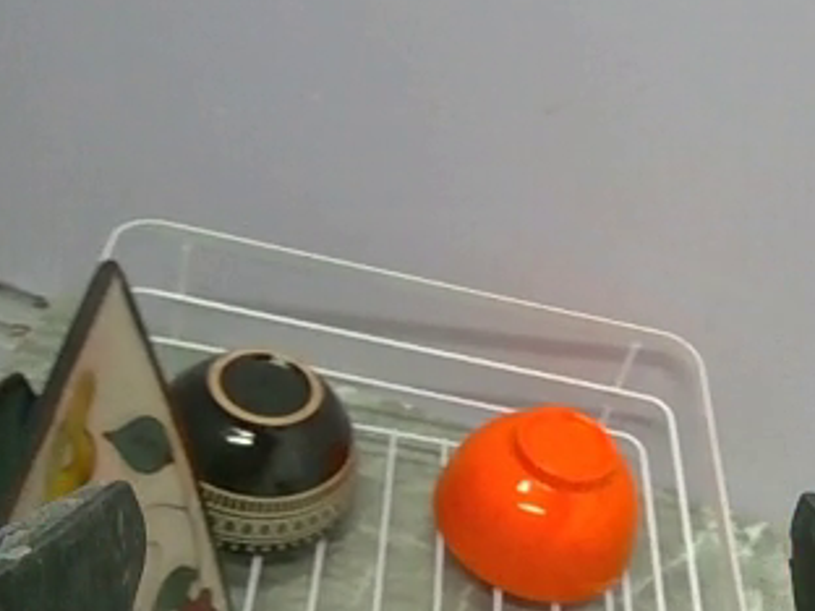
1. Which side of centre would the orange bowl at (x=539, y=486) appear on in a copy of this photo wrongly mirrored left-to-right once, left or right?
left
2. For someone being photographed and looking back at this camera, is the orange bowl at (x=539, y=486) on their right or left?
left
